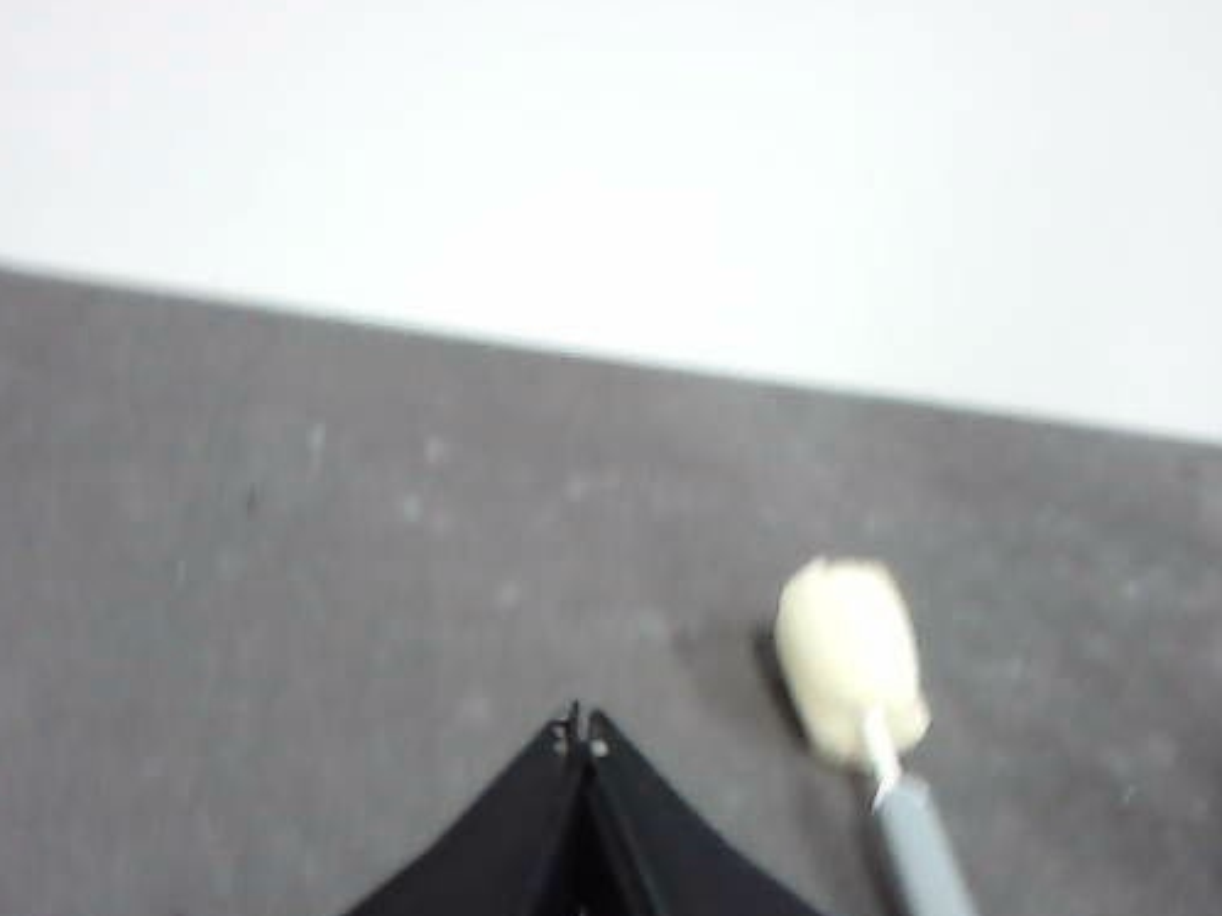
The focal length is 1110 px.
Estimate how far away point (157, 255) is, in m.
0.708
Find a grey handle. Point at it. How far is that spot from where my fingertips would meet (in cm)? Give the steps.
Where the fingertips would meet: at (578, 747), depth ≈ 13.3 cm
Grey handle: at (934, 890), depth ≈ 36.5 cm
Ahead = object depth − fingertip depth = 36.5 − 13.3 = 23.2 cm
Right of the fingertips ≈ 11.6 cm
Down from the fingertips ≈ 9.3 cm
Total distance = √(ahead² + right² + down²) = √(23.2² + 11.6² + 9.3²) = 27.6 cm
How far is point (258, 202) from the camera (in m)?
0.703
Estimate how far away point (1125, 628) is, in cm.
60.5
